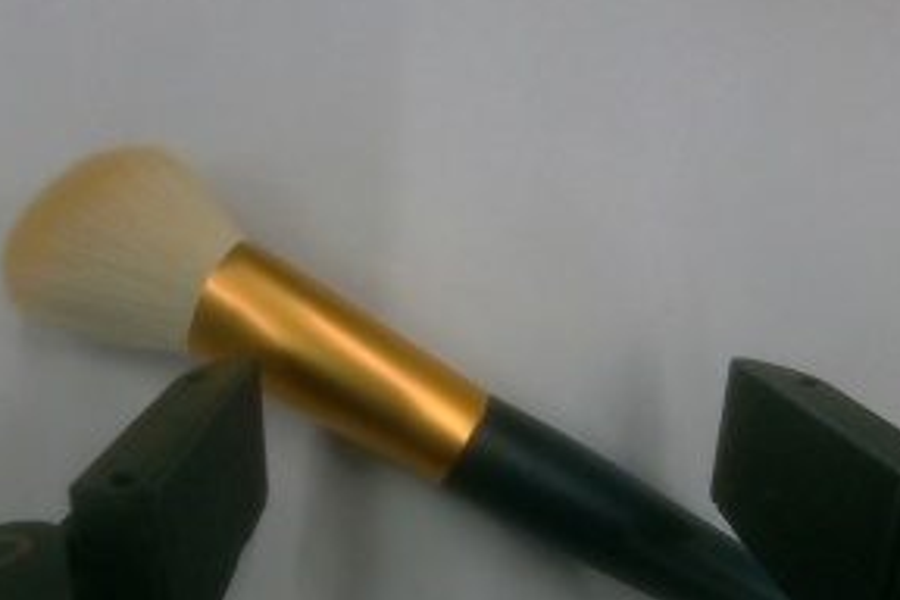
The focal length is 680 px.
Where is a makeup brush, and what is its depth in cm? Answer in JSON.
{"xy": [135, 267], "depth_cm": 10.2}
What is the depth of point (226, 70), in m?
0.132
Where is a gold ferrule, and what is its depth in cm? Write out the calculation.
Position in the image: (348, 370)
Endpoints: (205, 287), (466, 436)
Apparent size = sqrt((466 - 205)**2 + (436 - 287)**2) = 301 px
Physical size ~ 4.6 cm
Depth = focal length * physical size / apparent size = 680 * 4.6 / 301 = 10.4 cm
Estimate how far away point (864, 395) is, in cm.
12.8
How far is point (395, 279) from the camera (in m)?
0.127
